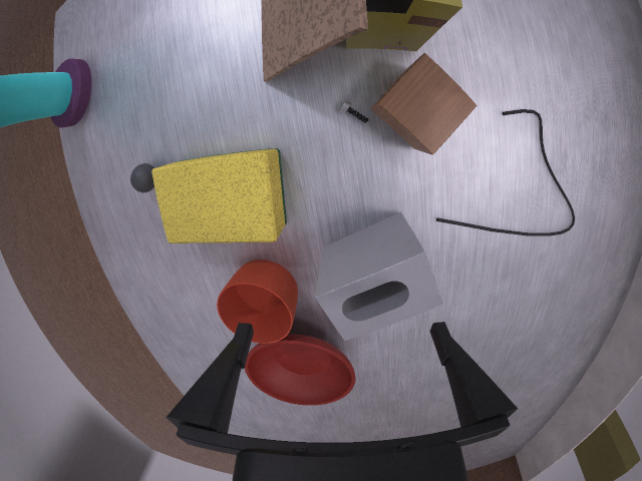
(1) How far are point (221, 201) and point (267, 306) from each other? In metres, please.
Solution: 0.136m.
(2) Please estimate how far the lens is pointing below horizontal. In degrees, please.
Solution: 65 degrees.
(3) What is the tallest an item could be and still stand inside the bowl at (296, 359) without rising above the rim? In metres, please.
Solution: 0.031m.
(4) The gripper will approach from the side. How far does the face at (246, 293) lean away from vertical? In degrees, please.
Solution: 89 degrees.
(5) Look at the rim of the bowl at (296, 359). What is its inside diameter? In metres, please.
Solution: 0.122m.
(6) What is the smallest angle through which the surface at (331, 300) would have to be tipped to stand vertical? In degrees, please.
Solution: 90 degrees.
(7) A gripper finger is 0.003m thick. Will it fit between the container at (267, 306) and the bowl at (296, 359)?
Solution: Yes.
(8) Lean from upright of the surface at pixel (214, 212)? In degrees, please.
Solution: 90 degrees.
